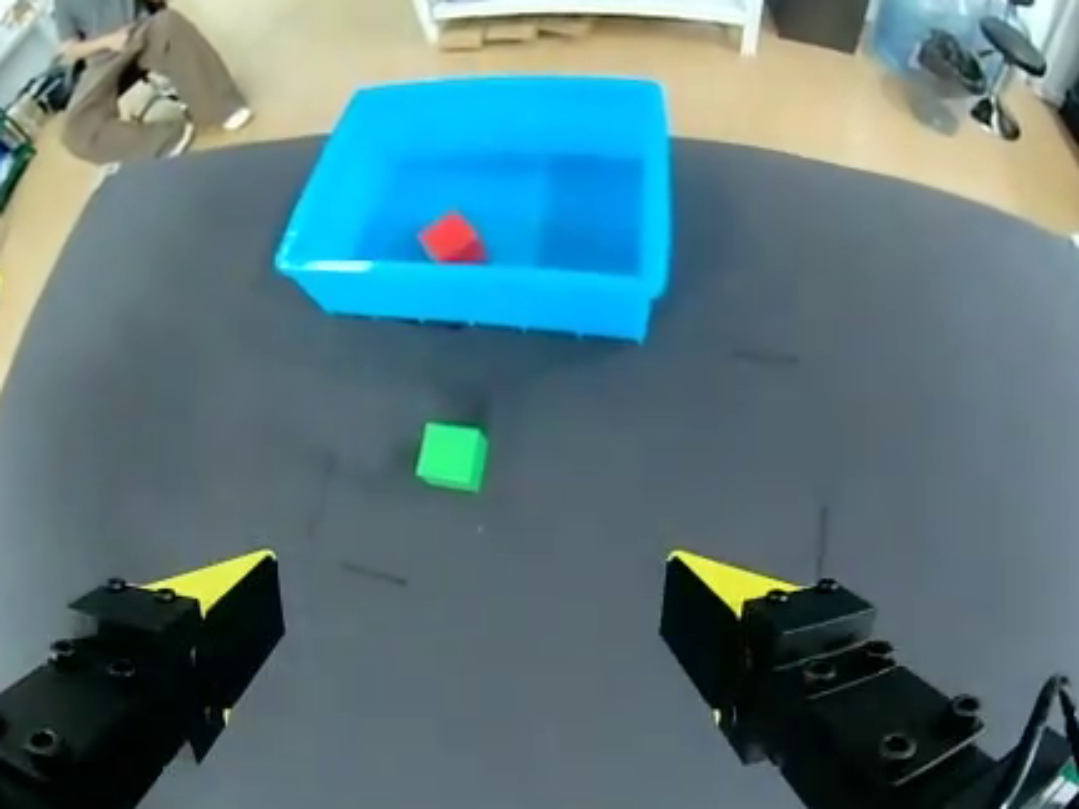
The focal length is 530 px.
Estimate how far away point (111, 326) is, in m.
0.415
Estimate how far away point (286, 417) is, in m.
0.343
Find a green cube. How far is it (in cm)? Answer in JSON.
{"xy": [454, 447], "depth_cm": 28.3}
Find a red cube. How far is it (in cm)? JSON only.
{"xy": [449, 239], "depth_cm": 33.0}
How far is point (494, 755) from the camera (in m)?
0.240
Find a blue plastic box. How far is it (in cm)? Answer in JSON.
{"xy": [554, 164], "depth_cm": 37.5}
